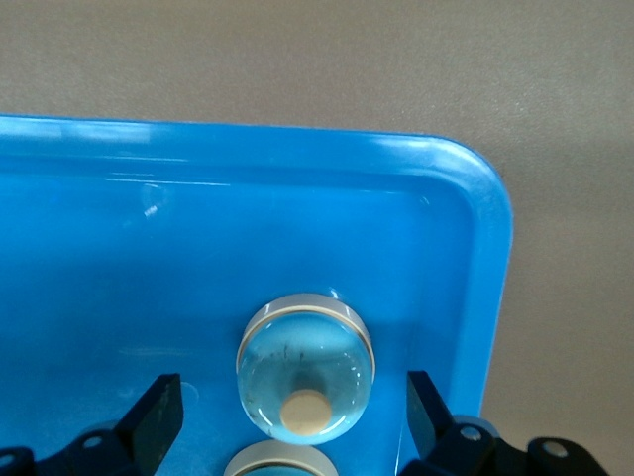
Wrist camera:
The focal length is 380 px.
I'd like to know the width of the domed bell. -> It measures about 6.0 centimetres.
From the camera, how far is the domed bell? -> Looks like 15.1 centimetres.
